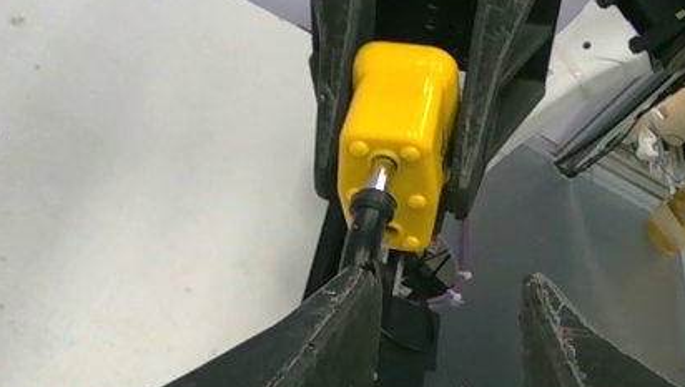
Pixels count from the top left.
The spot at (x=468, y=291) is at a depth of 74.5 cm.
The spot at (x=664, y=306) is at a depth of 87.4 cm.
Looking through the camera, the spot at (x=68, y=235) is about 60.6 cm away.
By my estimate, the spot at (x=5, y=304) is 55.8 cm from the camera.
A string stretched from the spot at (x=468, y=291) to the spot at (x=112, y=354) would measure 34.9 cm.
Of the pair the spot at (x=434, y=160) and the spot at (x=389, y=384), the one farther out is the spot at (x=389, y=384).
The depth of the spot at (x=112, y=354) is 56.6 cm.
